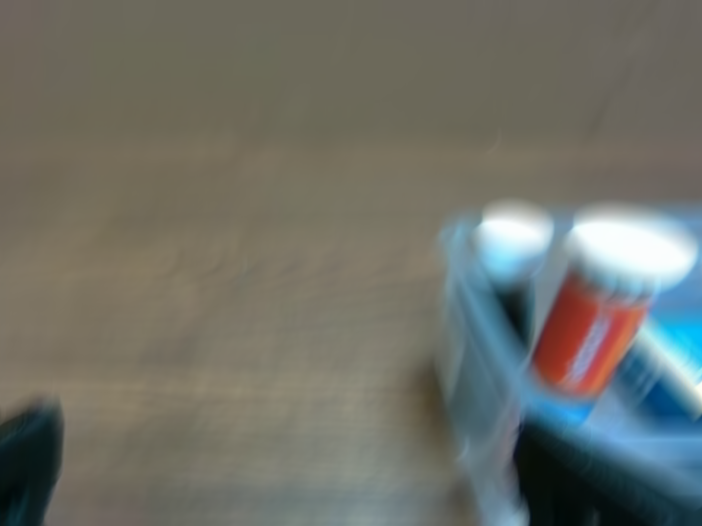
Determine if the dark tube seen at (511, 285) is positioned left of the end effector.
no
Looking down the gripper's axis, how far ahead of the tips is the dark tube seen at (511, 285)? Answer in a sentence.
It's 10.8 cm.
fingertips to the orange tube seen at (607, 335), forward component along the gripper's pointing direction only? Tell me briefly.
Looks like 6.4 cm.
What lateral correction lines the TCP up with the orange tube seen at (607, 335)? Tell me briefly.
11.1 cm right, more or less.
